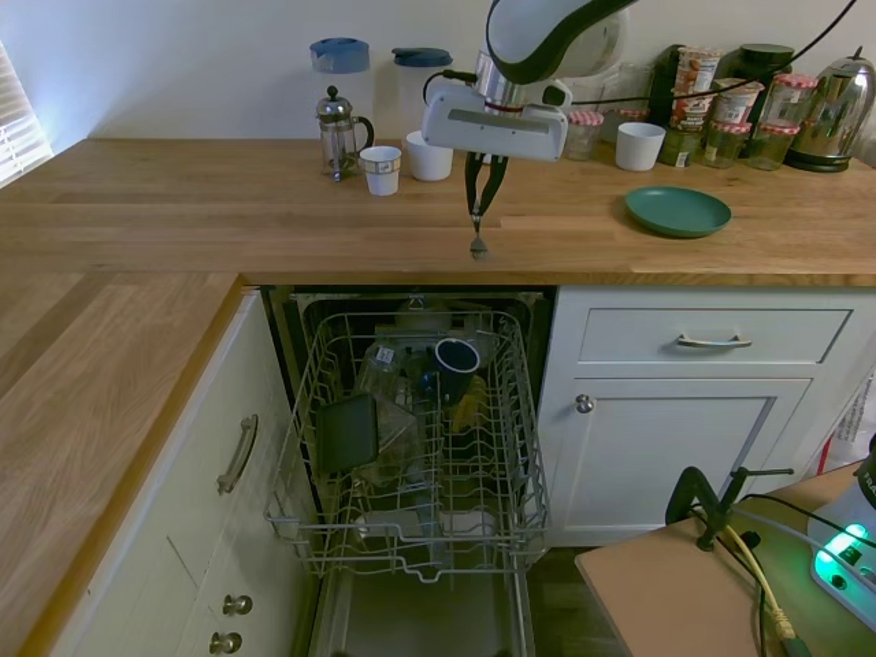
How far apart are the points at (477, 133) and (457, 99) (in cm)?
5.3
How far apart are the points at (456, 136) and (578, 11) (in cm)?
25.9
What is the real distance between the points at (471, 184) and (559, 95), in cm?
16.7
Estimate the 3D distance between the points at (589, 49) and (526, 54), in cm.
8.3
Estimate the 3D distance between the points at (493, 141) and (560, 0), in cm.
24.6
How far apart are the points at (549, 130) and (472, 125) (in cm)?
10.7
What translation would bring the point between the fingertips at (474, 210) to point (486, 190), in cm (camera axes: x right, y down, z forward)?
1.6, -2.2, -3.0
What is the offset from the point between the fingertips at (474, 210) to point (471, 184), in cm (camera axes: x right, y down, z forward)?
-0.7, -3.0, -3.9
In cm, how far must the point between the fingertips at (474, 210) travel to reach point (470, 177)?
6.0
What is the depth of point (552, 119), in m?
0.73
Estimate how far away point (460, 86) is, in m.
0.71
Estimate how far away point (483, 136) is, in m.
0.74
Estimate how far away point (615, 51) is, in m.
0.61
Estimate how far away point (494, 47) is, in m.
0.56
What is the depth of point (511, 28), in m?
0.54
